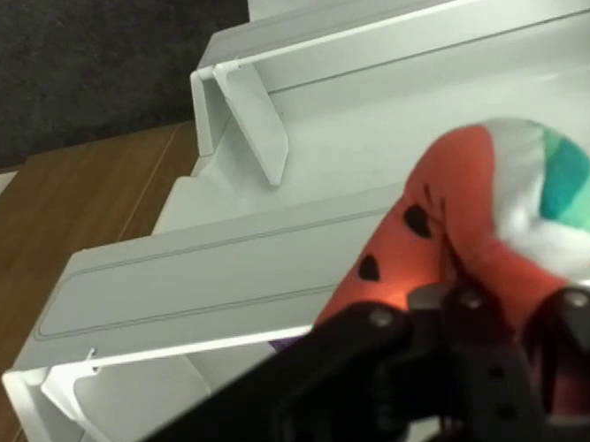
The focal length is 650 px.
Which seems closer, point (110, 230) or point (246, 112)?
point (246, 112)

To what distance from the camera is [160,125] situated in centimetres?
154.6

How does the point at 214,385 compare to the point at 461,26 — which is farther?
the point at 461,26

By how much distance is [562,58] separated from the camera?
65.0 cm

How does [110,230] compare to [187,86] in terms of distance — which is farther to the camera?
[187,86]

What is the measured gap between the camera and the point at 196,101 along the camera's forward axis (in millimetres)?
649

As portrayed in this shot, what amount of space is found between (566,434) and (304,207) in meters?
0.279

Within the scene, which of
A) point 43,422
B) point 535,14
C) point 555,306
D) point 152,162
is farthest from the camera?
point 152,162

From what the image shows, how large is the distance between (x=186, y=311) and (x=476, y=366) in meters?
0.253

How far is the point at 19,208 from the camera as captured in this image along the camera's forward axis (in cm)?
137.1

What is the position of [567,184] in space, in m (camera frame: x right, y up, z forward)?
(0.059, 0.008, 0.134)

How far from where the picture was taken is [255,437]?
3.67 inches

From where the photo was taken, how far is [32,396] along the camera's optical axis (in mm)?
358

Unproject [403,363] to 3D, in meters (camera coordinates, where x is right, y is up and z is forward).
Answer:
(0.020, -0.026, 0.120)

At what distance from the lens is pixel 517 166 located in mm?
139

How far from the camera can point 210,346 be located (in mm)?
313

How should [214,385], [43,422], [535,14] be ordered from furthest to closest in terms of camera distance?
[535,14], [214,385], [43,422]

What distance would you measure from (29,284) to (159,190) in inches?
10.76

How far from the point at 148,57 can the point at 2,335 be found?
0.670 metres

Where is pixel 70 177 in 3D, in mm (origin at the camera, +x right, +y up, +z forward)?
(-464, 93, 1407)

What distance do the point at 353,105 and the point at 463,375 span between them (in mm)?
644

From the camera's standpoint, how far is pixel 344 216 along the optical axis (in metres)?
0.346

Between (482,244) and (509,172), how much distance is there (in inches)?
0.67
